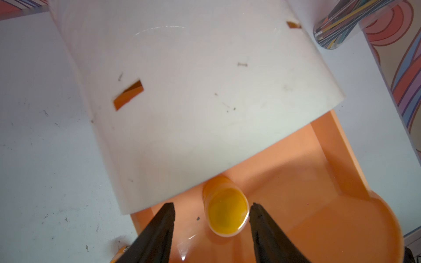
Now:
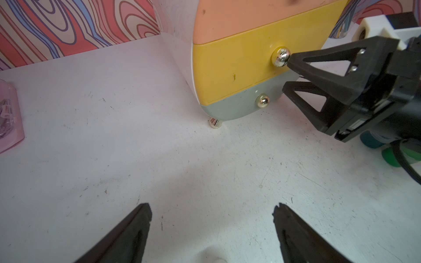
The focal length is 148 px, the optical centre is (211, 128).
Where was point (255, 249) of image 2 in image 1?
out of view
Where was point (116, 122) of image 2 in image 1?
[66, 145]
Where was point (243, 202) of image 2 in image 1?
hidden
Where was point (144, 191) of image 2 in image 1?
[102, 220]
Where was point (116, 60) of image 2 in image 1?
[52, 44]
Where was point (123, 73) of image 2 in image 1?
[65, 70]
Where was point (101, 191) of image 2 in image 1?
[62, 218]
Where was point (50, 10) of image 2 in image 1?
out of view
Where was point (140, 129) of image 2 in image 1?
[94, 156]
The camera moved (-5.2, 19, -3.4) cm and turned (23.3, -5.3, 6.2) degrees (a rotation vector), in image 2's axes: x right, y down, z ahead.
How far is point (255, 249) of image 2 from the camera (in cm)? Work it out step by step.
Match in image 1: out of view, so can't triangulate
Depth by eye: about 20.2 cm
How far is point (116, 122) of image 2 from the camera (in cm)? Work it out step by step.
Match in image 1: (66, 145)
Lens distortion: small
With the camera's turn undone = (66, 145) rotated by (-23.3, 5.3, -6.2) degrees = (77, 225)
Parallax in y = 225 - 122 = 103 px
Pixels from centre = 225 - 128 = 97 px
Depth = (focal length * move down - pixels from centre * move ahead) / parallax = (148 * 19 - 97 * (-3.4)) / 103 = (2812 - (-329.8)) / 103 = 3141.8 / 103 = 30.5 cm
